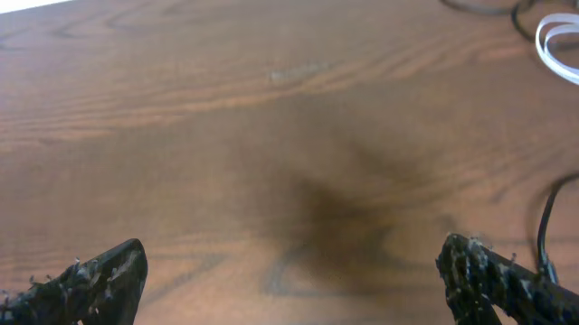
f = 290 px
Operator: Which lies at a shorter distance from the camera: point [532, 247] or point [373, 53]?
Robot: point [532, 247]
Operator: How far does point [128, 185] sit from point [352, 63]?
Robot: ~0.312 metres
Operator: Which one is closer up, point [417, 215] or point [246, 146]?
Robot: point [417, 215]
